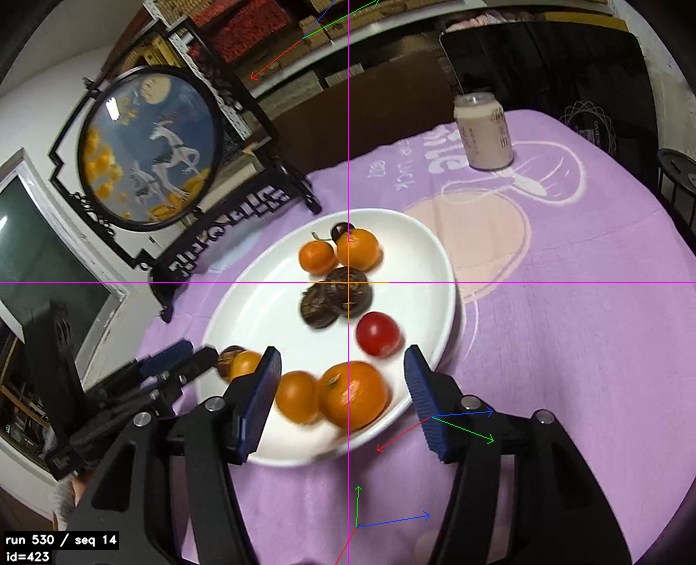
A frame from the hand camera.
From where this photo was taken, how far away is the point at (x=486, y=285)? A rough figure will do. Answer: 185 mm from the camera.
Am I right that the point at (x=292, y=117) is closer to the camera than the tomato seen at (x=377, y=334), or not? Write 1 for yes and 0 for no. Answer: 0
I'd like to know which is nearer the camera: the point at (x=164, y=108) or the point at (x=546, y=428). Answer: The point at (x=546, y=428), I think.
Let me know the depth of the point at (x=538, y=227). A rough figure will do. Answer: It's roughly 187 mm from the lens.
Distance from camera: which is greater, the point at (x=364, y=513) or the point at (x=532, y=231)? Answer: Farther: the point at (x=532, y=231)
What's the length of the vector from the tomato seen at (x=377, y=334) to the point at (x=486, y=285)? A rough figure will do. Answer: 93 mm
